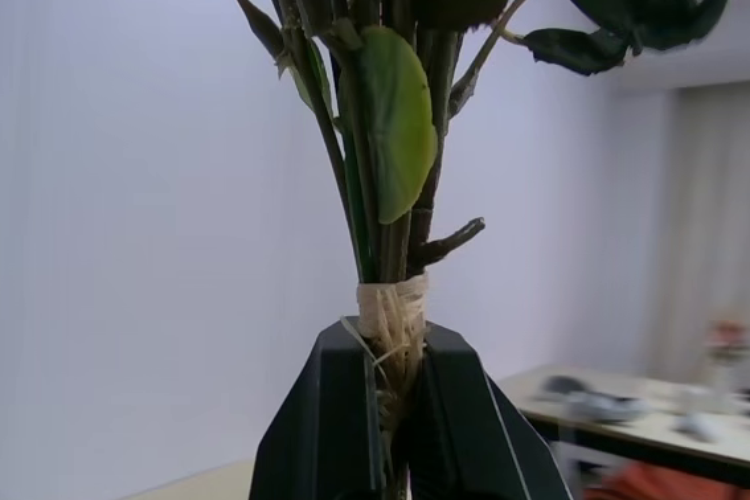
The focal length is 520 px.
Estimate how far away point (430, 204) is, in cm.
8.0
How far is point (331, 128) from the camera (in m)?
0.085
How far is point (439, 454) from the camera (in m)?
0.064
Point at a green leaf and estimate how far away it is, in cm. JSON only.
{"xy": [397, 121], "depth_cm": 7.5}
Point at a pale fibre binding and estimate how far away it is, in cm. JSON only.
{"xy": [392, 318], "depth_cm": 7.8}
